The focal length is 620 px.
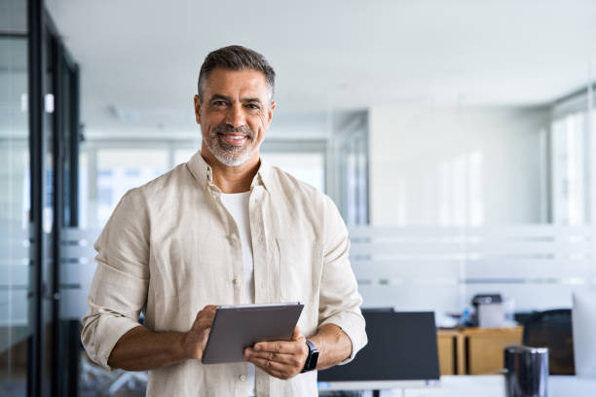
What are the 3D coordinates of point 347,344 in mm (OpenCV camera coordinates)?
(109, 324, 1364)

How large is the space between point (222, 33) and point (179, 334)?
2987mm

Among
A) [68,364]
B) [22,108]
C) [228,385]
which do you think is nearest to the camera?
[228,385]

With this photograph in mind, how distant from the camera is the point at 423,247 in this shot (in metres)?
4.43

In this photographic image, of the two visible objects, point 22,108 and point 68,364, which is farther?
point 68,364

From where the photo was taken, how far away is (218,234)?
1.33 m

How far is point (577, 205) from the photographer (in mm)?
4852

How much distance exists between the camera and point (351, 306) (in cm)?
144

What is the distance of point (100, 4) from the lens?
341 cm

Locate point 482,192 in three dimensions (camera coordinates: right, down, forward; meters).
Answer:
(1.49, -0.05, 4.97)

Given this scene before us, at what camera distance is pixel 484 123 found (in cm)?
505

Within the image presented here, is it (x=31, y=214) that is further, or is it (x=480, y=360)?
(x=480, y=360)

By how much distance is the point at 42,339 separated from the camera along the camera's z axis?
3334 mm

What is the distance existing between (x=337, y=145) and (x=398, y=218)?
2.65ft

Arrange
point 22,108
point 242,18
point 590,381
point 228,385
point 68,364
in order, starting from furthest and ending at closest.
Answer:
1. point 68,364
2. point 242,18
3. point 22,108
4. point 590,381
5. point 228,385

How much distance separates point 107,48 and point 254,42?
0.99m

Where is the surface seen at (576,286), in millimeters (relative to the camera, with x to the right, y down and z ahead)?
(1975, 626, 4379)

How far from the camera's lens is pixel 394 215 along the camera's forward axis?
16.4ft

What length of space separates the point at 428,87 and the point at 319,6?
1.63 meters

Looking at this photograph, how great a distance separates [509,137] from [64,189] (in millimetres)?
3474

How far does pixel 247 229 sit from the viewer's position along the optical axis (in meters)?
1.38

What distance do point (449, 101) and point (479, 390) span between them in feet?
10.0

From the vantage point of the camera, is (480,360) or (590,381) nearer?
(590,381)
